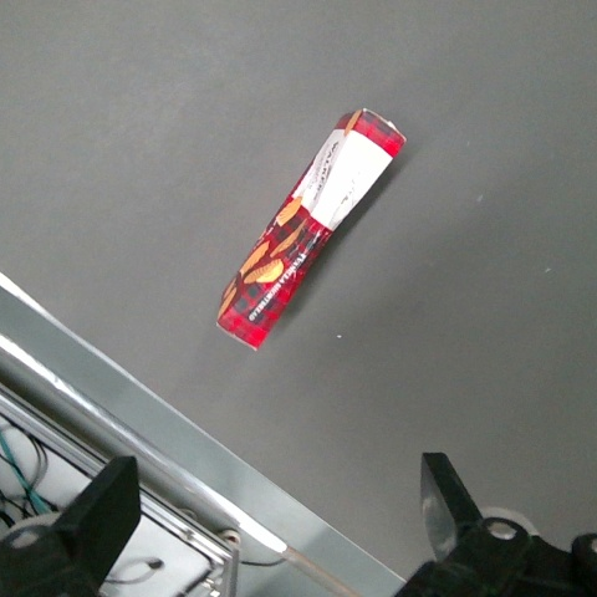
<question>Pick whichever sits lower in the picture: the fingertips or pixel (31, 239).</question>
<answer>the fingertips</answer>
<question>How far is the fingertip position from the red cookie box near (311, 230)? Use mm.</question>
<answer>245 millimetres</answer>
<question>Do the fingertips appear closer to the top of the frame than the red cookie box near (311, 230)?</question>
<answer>no</answer>
